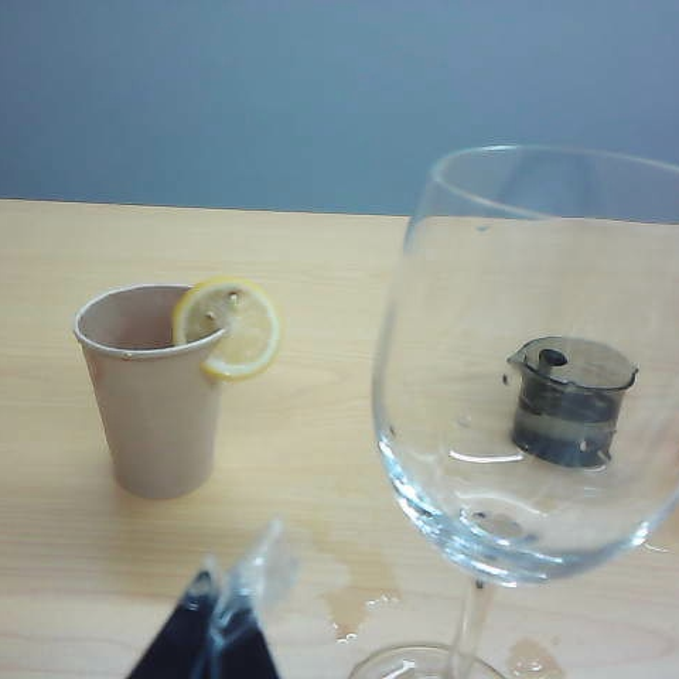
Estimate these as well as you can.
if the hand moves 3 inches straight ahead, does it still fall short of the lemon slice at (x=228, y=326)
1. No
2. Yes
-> 2
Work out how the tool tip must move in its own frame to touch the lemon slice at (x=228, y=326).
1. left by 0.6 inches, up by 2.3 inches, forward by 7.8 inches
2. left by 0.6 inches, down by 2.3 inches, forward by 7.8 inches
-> 2
